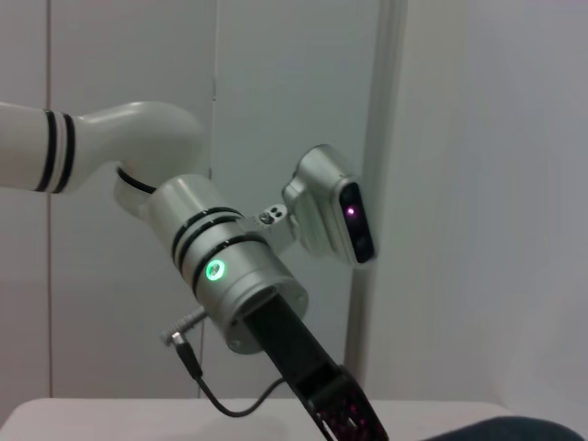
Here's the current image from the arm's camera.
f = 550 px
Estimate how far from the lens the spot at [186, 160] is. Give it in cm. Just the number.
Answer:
47
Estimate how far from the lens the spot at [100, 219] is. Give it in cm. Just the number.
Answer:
140
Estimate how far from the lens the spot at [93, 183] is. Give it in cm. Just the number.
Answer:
137
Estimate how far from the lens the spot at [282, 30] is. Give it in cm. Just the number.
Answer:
123
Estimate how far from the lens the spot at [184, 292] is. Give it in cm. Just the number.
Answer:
143
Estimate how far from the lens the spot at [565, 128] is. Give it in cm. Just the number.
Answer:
62
